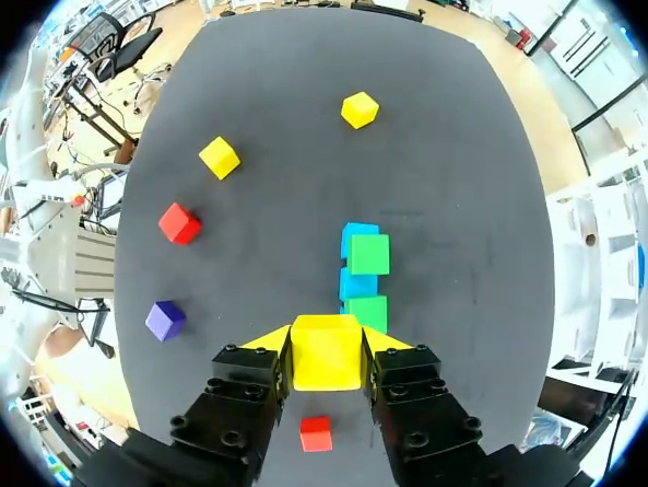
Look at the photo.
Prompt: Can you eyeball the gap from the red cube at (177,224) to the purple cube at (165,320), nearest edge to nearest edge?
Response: About 0.063 m

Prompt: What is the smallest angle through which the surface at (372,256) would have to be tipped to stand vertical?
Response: About 89 degrees

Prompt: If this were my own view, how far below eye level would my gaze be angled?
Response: About 81 degrees

